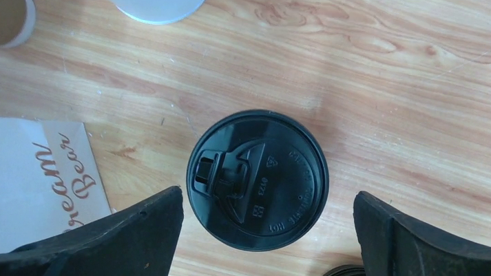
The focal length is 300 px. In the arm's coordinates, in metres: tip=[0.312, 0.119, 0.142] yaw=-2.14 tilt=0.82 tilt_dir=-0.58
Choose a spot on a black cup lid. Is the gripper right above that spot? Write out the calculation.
Black cup lid: pixel (257, 168)
Going straight down, the gripper lands at: (269, 186)
Offset right in the image ≈ -0.008 m
Offset up in the image ≈ 0.010 m
Image right, in the arm's axes = (cos(yaw), sin(yaw)) = (cos(-2.14), sin(-2.14)) = (-0.539, -0.842)
Image up, in the arm's axes = (-sin(yaw), cos(yaw)) = (0.842, -0.539)
Move = offset right * image right + offset up * image up = -0.008 * (-0.539, -0.842) + 0.010 * (0.842, -0.539) = (0.013, 0.001) m
Goal = tip + move = (0.312, 0.119) + (0.013, 0.001) = (0.325, 0.120) m
Distance to move = sqrt(0.013^2 + 0.001^2) = 0.013 m
Lined up (within 0.02 m)? 0.013 < 0.02, so yes
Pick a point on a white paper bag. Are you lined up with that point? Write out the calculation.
White paper bag: pixel (47, 196)
Going straight down, the gripper lands at: (269, 186)
Offset right in the image ≈ -0.162 m
Offset up in the image ≈ -0.011 m
Image right, in the arm's axes = (cos(yaw), sin(yaw)) = (cos(-2.14), sin(-2.14)) = (-0.539, -0.842)
Image up, in the arm's axes = (-sin(yaw), cos(yaw)) = (0.842, -0.539)
Move = offset right * image right + offset up * image up = -0.162 * (-0.539, -0.842) + (-0.011) * (0.842, -0.539) = (0.078, 0.142) m
Goal = tip + move = (0.312, 0.119) + (0.078, 0.142) = (0.390, 0.261) m
Distance to move = sqrt(0.078^2 + 0.142^2) = 0.162 m
Lined up (within 0.02 m)? 0.162 >= 0.02, so no
